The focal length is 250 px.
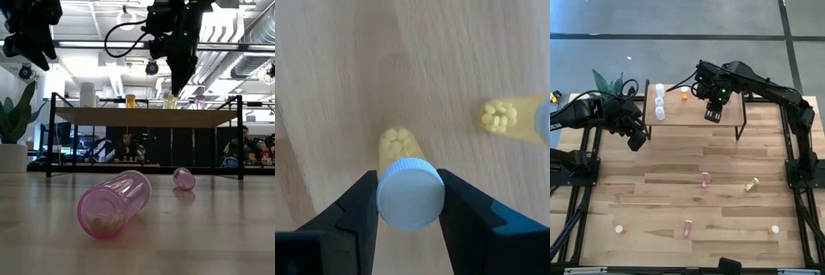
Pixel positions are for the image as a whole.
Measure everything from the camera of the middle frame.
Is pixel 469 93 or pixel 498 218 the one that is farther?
pixel 469 93

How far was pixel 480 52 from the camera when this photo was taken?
15.5cm

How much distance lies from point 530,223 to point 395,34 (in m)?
0.118

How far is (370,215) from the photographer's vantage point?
0.250 ft

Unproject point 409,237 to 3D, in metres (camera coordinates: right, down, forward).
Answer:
(-0.002, 0.065, 0.162)

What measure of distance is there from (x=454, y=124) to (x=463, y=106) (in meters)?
0.012

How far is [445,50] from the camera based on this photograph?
0.491ft

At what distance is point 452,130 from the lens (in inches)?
6.19

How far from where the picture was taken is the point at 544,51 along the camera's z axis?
0.164m

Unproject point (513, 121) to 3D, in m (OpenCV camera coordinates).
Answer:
(0.052, -0.009, 0.135)

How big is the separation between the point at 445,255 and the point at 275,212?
0.217m

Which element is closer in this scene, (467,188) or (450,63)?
(467,188)

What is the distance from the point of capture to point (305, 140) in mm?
140

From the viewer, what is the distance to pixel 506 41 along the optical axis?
6.19 inches

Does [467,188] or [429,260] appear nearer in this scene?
[467,188]

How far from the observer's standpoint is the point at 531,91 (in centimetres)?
16.5
